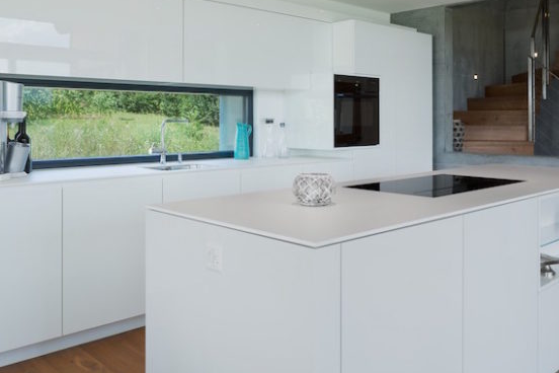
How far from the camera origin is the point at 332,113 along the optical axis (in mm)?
4391

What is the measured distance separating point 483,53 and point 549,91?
38.0 inches

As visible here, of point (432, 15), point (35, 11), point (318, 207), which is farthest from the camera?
point (432, 15)

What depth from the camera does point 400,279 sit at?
5.65 ft

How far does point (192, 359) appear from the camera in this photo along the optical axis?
1.89 meters

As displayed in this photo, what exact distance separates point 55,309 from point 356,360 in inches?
78.0

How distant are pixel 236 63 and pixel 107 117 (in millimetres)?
961

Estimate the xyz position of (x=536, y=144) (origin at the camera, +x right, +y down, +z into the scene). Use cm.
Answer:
(288, -47, 617)

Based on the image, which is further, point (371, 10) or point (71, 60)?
point (371, 10)

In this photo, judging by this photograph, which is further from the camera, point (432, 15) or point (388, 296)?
point (432, 15)

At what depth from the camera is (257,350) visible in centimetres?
164

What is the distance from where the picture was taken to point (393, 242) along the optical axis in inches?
66.7

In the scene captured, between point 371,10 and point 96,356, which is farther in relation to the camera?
point 371,10

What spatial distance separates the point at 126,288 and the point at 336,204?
1638mm

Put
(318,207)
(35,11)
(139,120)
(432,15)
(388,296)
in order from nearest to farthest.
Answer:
1. (388,296)
2. (318,207)
3. (35,11)
4. (139,120)
5. (432,15)

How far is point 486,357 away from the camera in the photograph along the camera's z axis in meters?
2.08

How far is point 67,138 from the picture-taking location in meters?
3.71

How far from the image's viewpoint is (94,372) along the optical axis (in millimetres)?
2818

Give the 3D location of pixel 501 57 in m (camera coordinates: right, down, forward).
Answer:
(2.70, -1.56, 6.64)

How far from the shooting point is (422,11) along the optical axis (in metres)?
5.24

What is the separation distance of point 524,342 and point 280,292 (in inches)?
50.6

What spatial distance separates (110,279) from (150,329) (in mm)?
1199

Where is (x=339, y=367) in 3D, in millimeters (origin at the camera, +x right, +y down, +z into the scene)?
(162, 482, 1527)
